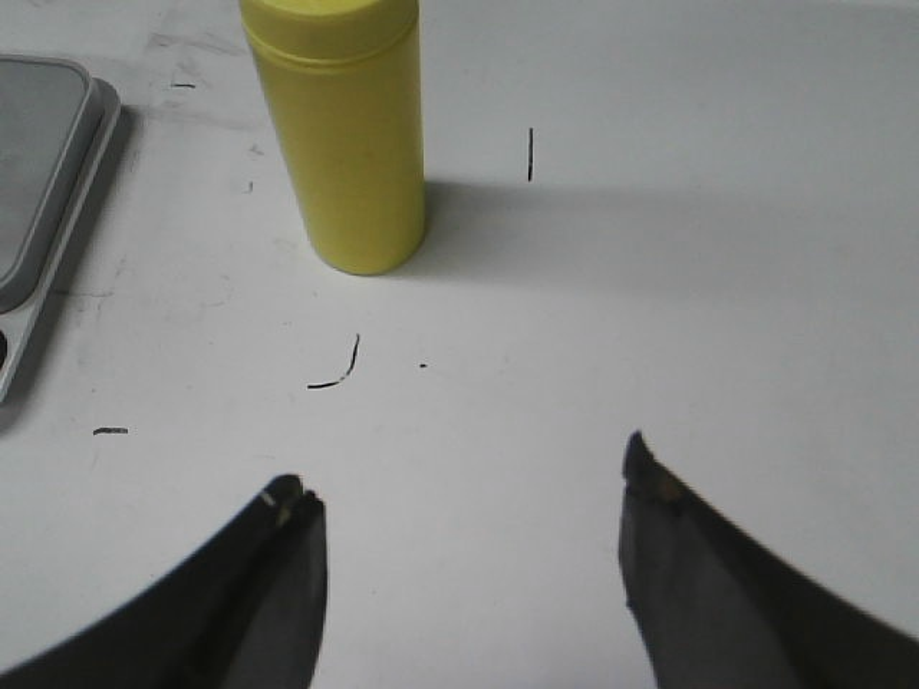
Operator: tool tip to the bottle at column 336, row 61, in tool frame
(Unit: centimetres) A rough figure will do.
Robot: left: 4 / up: 7 / forward: 16
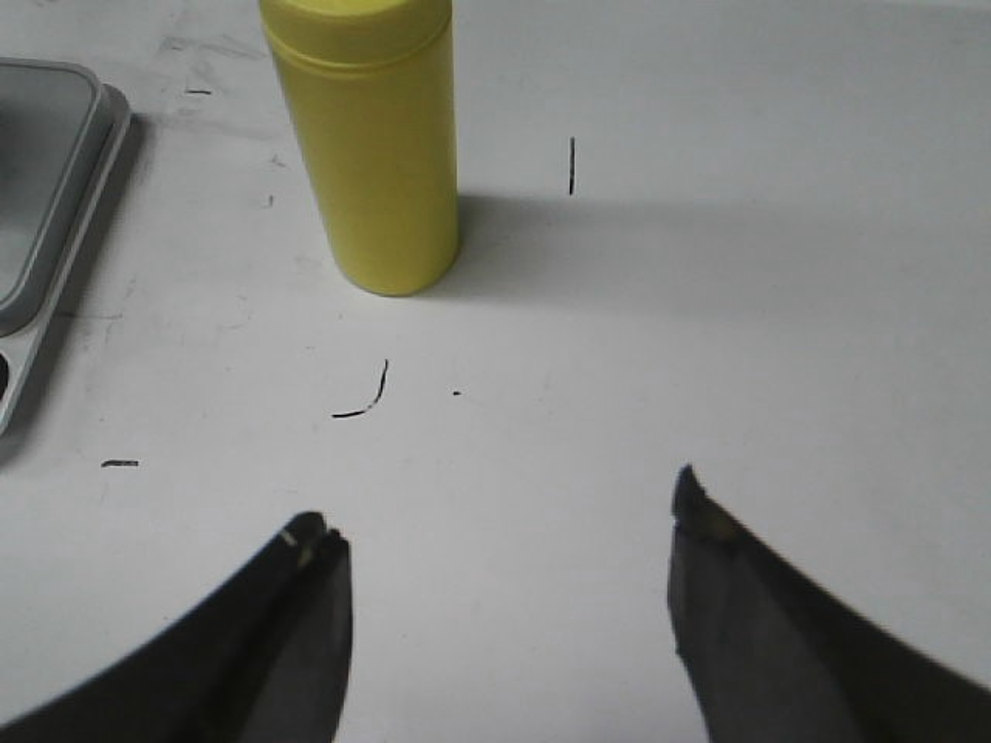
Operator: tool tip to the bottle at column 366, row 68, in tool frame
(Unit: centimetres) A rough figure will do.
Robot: left: 4 / up: 7 / forward: 16
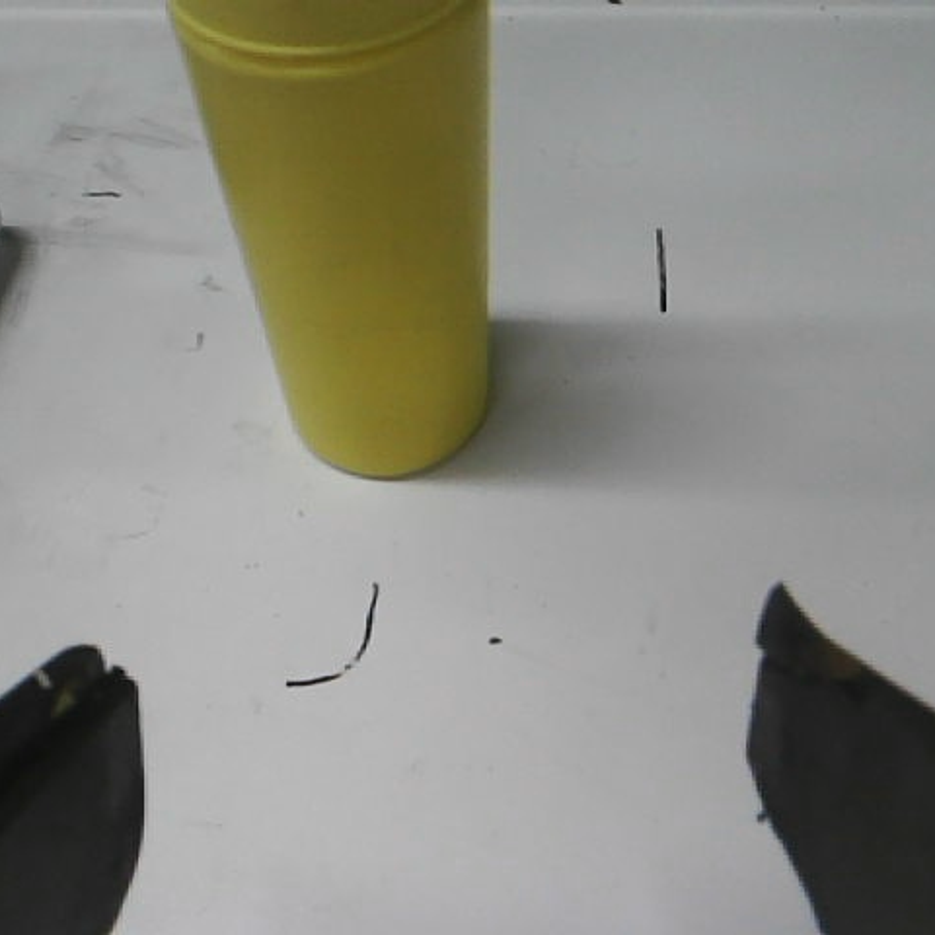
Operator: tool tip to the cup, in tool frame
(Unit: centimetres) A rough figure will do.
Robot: left: 2 / up: 7 / forward: 9
